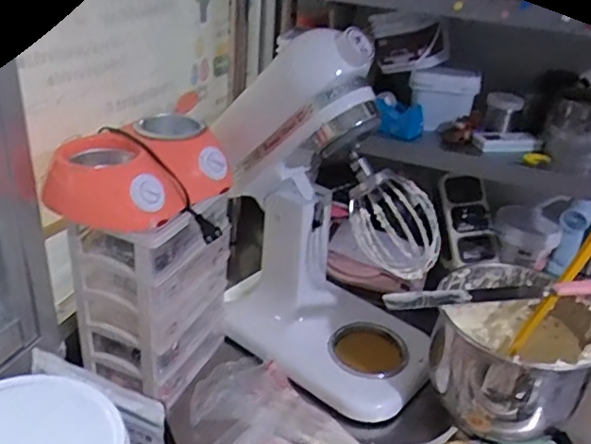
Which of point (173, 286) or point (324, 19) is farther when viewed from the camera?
point (324, 19)

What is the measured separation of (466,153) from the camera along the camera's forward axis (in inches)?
39.68

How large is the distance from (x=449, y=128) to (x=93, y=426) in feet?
2.543

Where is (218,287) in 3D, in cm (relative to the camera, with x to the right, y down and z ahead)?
(-12.3, 10.5, 92.7)

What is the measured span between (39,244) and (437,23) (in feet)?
2.444

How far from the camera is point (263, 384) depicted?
881mm

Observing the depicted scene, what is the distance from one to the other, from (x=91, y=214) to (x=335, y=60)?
390mm

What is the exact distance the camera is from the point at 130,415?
2.099 feet

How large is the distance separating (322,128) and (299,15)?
56.5 centimetres

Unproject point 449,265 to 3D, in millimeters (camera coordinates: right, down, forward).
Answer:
(319, 91, 1193)

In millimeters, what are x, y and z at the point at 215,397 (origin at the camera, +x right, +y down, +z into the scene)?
(-117, 256, 844)

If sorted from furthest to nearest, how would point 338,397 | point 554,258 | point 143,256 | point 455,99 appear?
1. point 554,258
2. point 455,99
3. point 338,397
4. point 143,256

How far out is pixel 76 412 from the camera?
0.603 metres

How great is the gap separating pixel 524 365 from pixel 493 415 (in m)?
0.126

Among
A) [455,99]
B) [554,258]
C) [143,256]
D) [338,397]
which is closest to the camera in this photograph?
[143,256]

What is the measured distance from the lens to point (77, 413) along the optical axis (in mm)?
603

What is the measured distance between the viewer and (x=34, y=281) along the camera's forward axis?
76.9cm

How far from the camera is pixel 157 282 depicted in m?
0.739

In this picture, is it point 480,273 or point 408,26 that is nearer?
point 480,273

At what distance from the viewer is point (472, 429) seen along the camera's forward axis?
79.3 centimetres

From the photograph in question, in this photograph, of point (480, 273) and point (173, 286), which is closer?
point (173, 286)

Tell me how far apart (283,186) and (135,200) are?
0.283 m

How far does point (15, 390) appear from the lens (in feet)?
2.028
